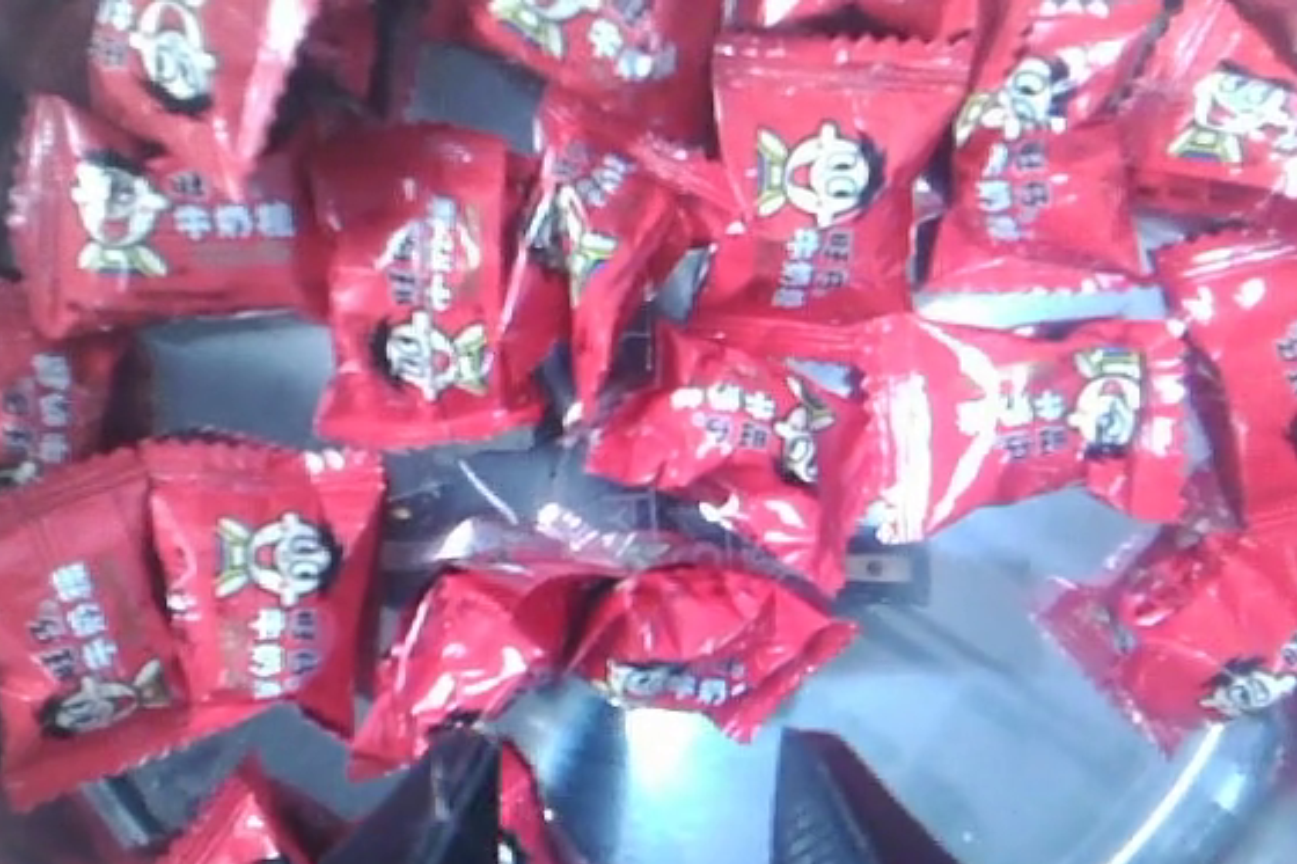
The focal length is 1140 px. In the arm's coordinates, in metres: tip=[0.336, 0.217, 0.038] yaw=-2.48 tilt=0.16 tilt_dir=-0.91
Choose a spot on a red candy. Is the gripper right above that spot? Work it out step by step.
Red candy: at (721, 642)
Spot straight below the gripper: (638, 686)
Offset right in the image ≈ 0.011 m
Offset up in the image ≈ 0.008 m
Image right, in the arm's axes = (cos(yaw), sin(yaw)) = (cos(-2.48), sin(-2.48)) = (-0.789, -0.614)
Image up, in the arm's axes = (-sin(yaw), cos(yaw)) = (0.614, -0.789)
Move = offset right × image right + offset up × image up = 0.011 × (-0.789, -0.614) + 0.008 × (0.614, -0.789) = (-0.004, -0.013) m
Target = tip + move = (0.336, 0.217) + (-0.004, -0.013) = (0.332, 0.204) m
Distance to move = √((-0.004)² + (-0.013)²) = 0.014 m
Lined up (within 0.02 m)? 0.014 < 0.02, so yes
